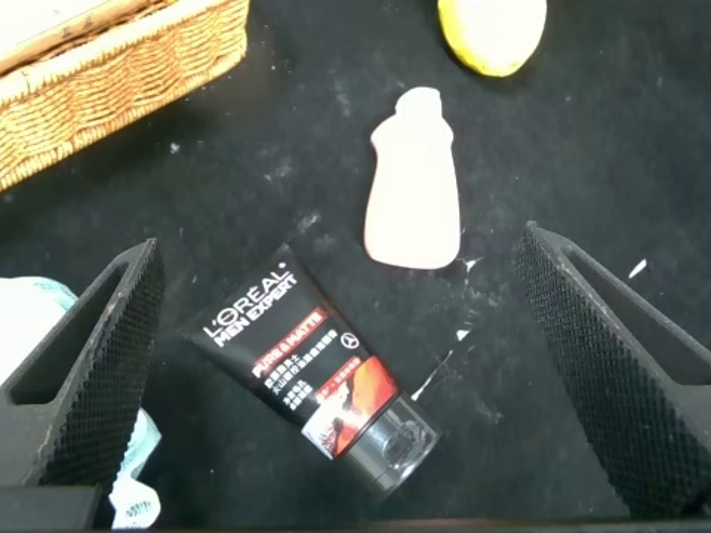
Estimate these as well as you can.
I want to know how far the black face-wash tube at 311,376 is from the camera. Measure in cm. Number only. 22.3
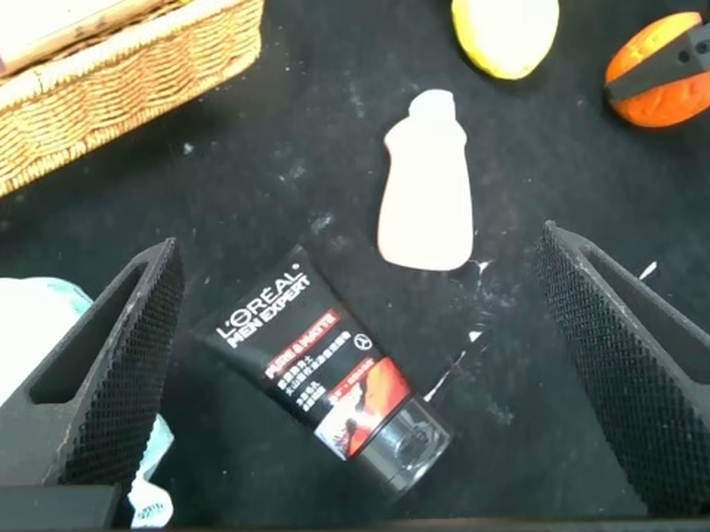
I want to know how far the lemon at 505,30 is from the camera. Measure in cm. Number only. 31.9
